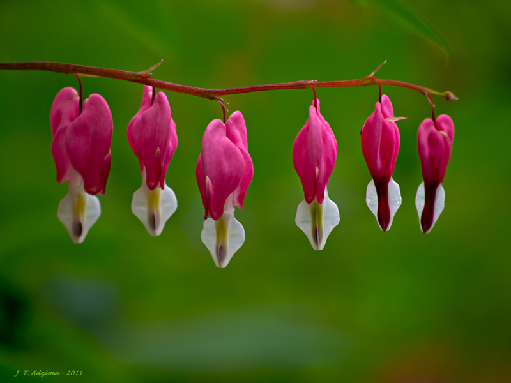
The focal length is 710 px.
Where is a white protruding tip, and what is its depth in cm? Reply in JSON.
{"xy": [317, 220], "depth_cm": 12.3}
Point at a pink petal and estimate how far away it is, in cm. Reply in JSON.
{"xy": [314, 155], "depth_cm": 12.0}
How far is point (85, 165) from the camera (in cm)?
11.7
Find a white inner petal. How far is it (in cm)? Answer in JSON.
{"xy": [223, 235], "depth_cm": 12.1}
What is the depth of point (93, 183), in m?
0.119
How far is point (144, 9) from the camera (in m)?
0.160
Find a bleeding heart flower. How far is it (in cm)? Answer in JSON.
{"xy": [80, 157], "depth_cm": 11.7}
